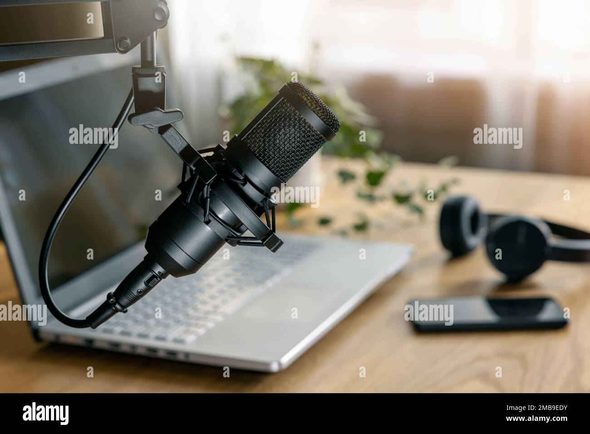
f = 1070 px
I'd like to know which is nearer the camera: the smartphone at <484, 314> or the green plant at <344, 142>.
smartphone
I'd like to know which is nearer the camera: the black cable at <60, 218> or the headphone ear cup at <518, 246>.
black cable
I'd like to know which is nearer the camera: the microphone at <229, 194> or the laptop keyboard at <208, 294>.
microphone
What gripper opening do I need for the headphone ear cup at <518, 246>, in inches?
2.6
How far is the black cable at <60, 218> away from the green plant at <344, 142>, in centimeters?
59.6
